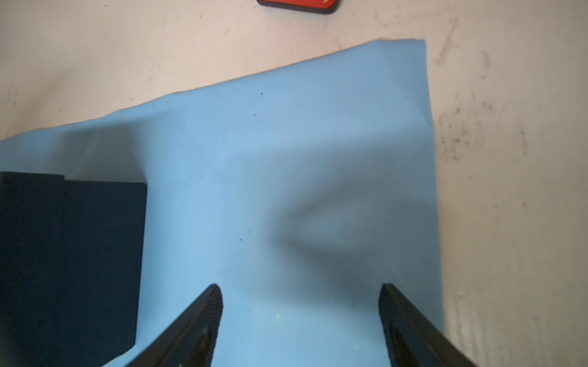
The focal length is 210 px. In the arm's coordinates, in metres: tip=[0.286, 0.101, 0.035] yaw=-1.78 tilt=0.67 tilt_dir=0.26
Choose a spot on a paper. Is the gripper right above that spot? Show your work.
Paper: pixel (284, 162)
Where the gripper would land: (313, 277)
Error right in the image ~ -0.017 m
Error up in the image ~ 0.064 m
Image right, in the arm's axes = (cos(yaw), sin(yaw)) = (cos(-1.78), sin(-1.78)) = (-0.208, -0.978)
Image up, in the arm's axes = (-sin(yaw), cos(yaw)) = (0.978, -0.208)
Move = error right * image right + error up * image up = -0.017 * (-0.208, -0.978) + 0.064 * (0.978, -0.208) = (0.066, 0.003) m
Target = tip + move = (0.286, 0.101) + (0.066, 0.003) = (0.352, 0.104) m
Length of the move = sqrt(0.066**2 + 0.003**2) = 0.066 m
Lined up (within 0.02 m)? 0.066 >= 0.02, so no
